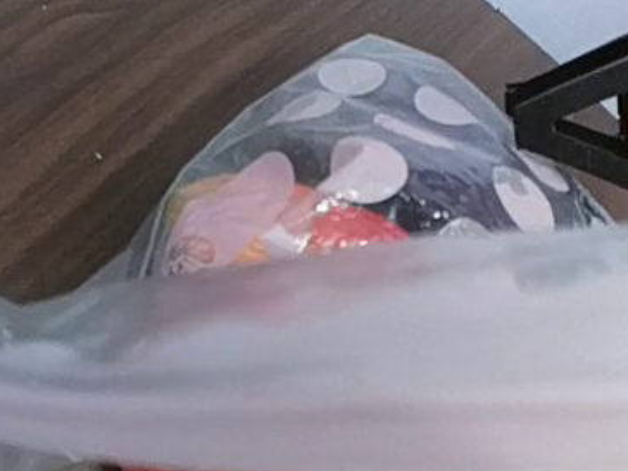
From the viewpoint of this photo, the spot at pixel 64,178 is 200mm away.
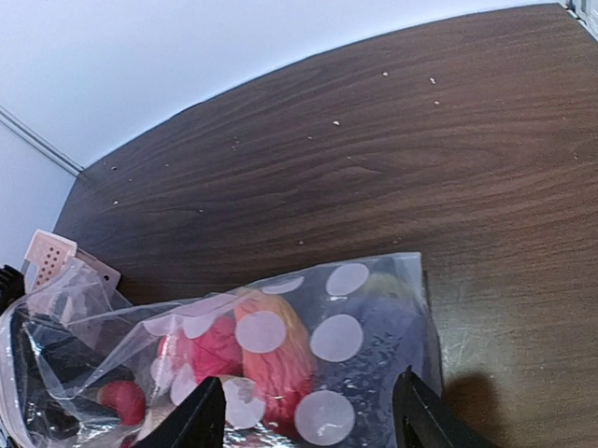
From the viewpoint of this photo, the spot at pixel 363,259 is 234mm away.
